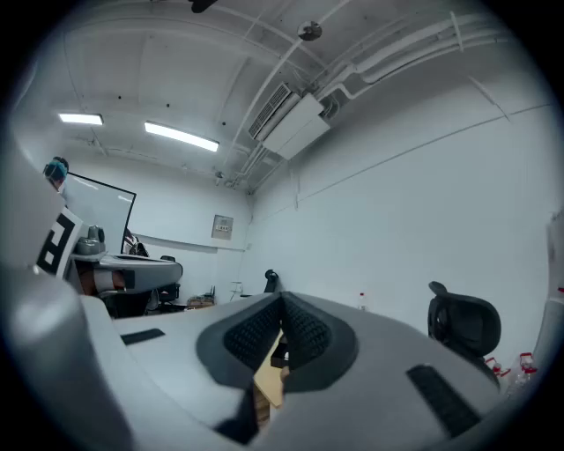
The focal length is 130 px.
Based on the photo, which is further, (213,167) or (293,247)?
(213,167)

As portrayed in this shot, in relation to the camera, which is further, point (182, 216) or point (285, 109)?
point (182, 216)

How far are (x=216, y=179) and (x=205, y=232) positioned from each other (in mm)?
1400

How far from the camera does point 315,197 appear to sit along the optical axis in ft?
5.824

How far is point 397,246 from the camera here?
87.1 cm

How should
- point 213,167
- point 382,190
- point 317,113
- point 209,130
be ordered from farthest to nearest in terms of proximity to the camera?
point 213,167, point 209,130, point 317,113, point 382,190

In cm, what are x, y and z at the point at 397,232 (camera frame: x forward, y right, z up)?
(89.1, 93.6, -5.3)

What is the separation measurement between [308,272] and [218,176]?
2.567 metres

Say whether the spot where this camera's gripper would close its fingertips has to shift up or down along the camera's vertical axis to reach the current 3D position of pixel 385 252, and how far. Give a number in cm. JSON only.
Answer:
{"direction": "down", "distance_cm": 17.2}

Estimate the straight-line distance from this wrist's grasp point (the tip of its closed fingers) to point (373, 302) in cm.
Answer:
127.3

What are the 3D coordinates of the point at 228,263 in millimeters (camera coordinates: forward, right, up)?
(3055, -1338, -937)

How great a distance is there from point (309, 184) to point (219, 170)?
2325 mm

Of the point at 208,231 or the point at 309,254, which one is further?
the point at 208,231

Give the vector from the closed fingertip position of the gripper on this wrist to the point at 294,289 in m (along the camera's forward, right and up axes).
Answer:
(1.623, 0.164, -0.829)

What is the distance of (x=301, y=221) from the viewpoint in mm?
1907

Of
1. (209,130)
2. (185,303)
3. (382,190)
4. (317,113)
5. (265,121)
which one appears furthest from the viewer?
(185,303)

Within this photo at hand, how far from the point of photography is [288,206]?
224.7cm

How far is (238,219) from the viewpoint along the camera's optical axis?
337.3 centimetres

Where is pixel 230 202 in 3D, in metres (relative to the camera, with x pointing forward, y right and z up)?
(3.325, -1.388, 0.616)

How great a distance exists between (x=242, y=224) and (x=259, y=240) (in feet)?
2.710

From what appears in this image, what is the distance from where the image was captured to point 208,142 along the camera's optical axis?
67.60 inches

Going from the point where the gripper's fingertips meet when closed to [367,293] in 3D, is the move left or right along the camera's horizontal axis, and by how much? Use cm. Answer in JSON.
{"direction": "right", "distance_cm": 74.1}

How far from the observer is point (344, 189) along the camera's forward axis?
1409 millimetres

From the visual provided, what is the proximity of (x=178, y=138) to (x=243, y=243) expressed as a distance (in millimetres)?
2634

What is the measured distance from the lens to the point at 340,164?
1518 millimetres

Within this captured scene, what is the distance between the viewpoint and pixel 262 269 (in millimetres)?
2545

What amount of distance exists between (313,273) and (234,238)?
2334mm
